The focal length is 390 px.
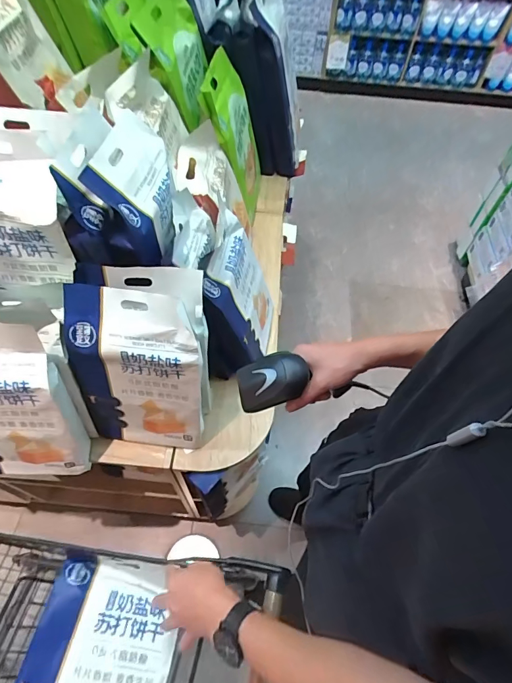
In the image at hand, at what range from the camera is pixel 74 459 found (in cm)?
71.7

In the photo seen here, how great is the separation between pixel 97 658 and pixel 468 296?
199.9 cm

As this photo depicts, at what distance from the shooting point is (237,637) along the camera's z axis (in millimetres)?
419

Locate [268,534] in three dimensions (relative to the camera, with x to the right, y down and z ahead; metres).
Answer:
(0.043, 0.675, 1.350)

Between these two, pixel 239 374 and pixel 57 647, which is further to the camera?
pixel 57 647

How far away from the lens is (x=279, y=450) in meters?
1.48

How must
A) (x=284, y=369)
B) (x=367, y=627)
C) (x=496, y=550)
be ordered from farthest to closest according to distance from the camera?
(x=284, y=369)
(x=367, y=627)
(x=496, y=550)

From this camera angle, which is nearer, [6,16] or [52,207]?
[52,207]

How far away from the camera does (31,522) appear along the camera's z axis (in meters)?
1.34

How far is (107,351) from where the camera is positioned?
0.61 metres

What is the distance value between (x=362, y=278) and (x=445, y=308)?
17.48 inches

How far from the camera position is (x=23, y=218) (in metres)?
0.55

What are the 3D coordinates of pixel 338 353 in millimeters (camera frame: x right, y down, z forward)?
(111, 16, 520)

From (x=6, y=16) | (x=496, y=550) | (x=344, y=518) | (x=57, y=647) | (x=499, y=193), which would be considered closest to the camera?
(x=496, y=550)

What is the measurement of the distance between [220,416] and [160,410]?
0.16 metres

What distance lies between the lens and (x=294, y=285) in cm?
192.3

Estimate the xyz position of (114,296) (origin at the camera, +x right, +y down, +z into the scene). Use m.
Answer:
(-0.217, -0.069, 0.593)

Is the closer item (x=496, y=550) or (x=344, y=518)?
(x=496, y=550)

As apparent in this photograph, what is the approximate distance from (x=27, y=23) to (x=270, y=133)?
0.76 m

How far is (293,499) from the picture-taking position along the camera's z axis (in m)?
1.41

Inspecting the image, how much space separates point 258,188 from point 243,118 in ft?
0.65

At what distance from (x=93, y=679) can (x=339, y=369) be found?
591 mm

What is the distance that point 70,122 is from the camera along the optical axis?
1.869 feet
